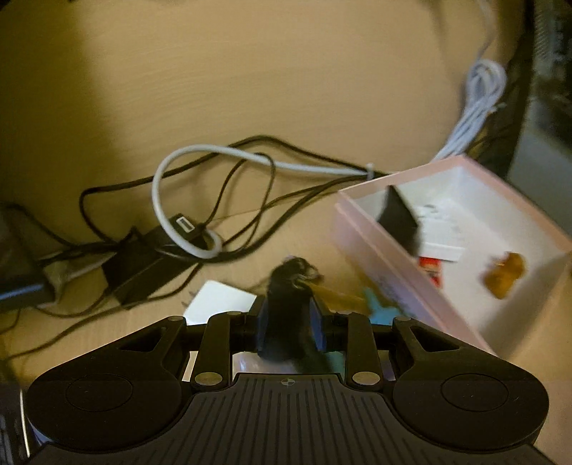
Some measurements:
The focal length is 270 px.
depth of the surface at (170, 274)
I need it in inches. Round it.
10 inches
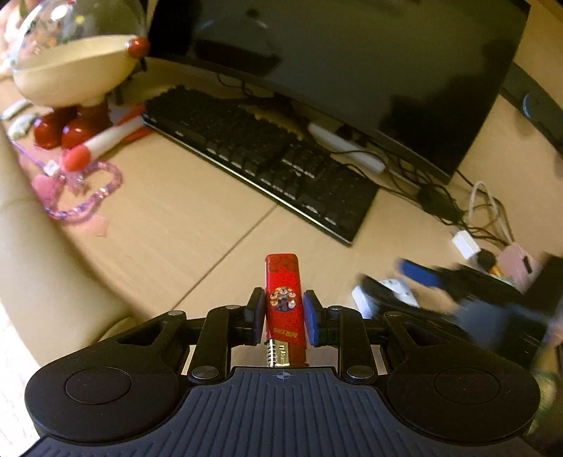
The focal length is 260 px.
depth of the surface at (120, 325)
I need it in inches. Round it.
6 inches
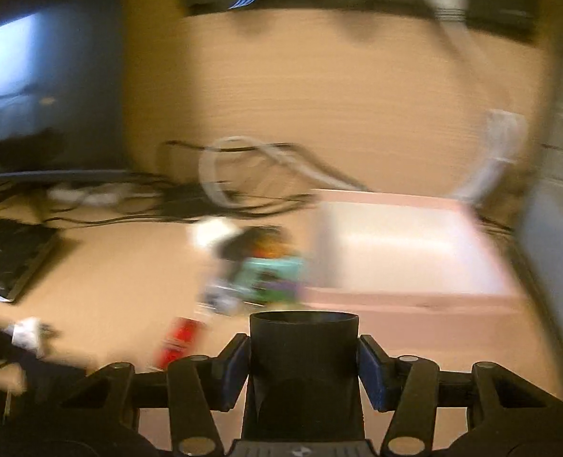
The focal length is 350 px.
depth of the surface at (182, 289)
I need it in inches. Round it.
15 inches
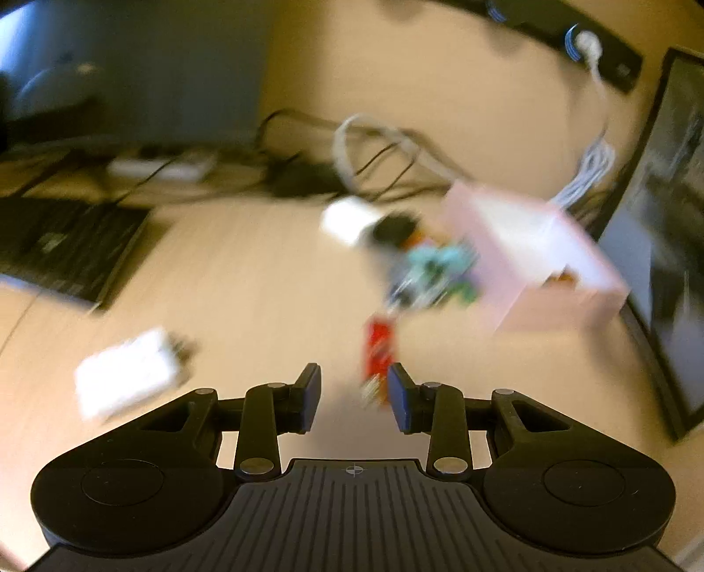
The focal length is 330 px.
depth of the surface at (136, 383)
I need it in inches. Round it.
7 inches
